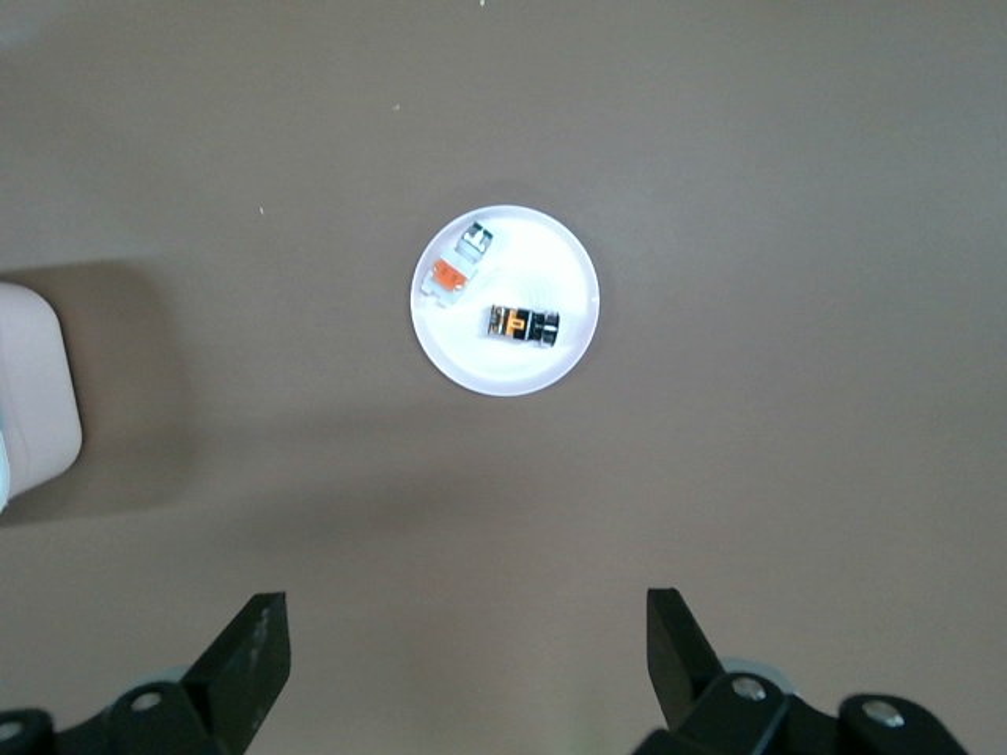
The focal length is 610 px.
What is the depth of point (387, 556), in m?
0.643
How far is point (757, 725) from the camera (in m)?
0.094
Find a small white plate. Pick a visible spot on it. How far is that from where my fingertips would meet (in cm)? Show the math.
Where the fingertips would meet: pixel (467, 601), depth ≈ 16.4 cm
Small white plate: pixel (537, 268), depth ≈ 60.5 cm
Forward = object depth − fingertip depth = 60.5 − 16.4 = 44.1 cm
Right of the fingertips ≈ 4.1 cm
Down from the fingertips ≈ -17.1 cm
Total distance = √(forward² + right² + down²) = √(44.1² + 4.1² + (-17.1)²) = 47.5 cm
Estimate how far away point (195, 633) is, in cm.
65.2
